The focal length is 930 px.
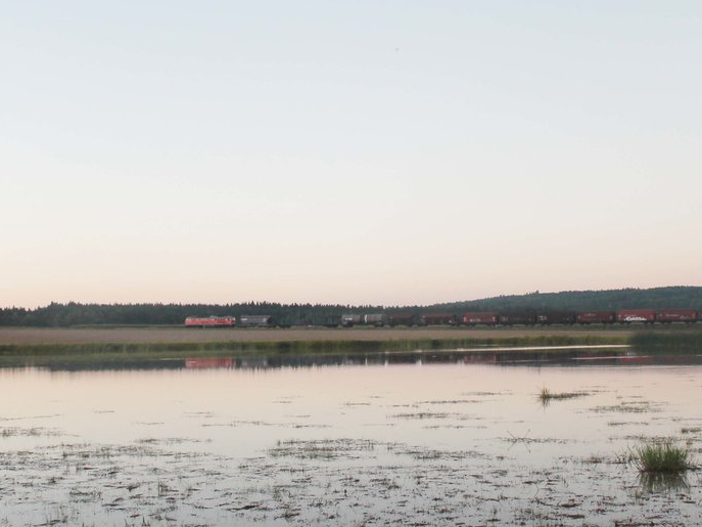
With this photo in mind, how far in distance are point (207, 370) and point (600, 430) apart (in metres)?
35.2

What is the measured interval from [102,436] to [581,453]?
40.3 feet

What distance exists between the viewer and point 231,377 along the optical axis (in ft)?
159

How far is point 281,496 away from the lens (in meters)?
15.0

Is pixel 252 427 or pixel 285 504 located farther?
pixel 252 427

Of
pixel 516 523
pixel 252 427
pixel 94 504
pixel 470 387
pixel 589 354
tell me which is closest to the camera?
pixel 516 523

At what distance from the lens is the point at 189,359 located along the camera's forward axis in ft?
231

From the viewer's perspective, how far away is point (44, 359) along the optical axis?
72.3 m

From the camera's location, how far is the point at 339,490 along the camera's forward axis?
15.4 meters

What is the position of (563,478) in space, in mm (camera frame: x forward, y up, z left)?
(15721, -3676, -3642)

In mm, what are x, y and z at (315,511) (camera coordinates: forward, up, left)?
(13763, -3632, 512)

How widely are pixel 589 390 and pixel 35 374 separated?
32.4m

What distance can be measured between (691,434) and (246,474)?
10.5 m

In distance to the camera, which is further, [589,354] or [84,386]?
[589,354]

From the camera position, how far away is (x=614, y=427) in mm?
23073

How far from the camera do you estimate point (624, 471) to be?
1613cm

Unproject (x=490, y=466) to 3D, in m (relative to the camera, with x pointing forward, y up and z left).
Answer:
(17.47, -3.83, -2.66)

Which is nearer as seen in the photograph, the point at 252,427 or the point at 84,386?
the point at 252,427

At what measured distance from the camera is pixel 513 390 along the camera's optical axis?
119 ft

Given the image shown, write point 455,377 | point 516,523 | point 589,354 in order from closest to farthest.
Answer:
point 516,523 < point 455,377 < point 589,354

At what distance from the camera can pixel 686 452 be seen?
16.5 m

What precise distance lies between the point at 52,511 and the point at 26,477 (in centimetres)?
366

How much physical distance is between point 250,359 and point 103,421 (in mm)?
41867
